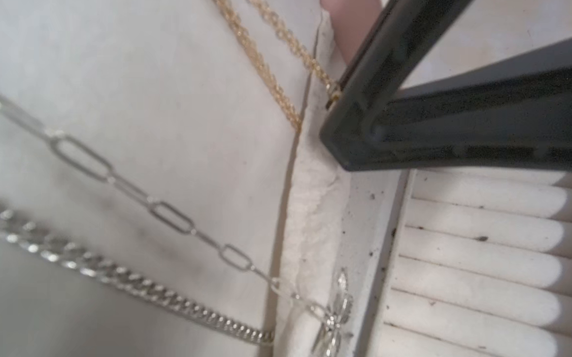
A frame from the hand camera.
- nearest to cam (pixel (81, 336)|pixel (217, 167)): Pixel (81, 336)
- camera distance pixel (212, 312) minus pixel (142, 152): 26 millimetres
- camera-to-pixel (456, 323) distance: 150 millimetres
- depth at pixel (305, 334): 106 millimetres
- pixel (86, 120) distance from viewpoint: 52 millimetres
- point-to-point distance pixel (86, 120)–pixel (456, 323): 163 millimetres
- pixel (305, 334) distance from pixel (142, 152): 77 millimetres
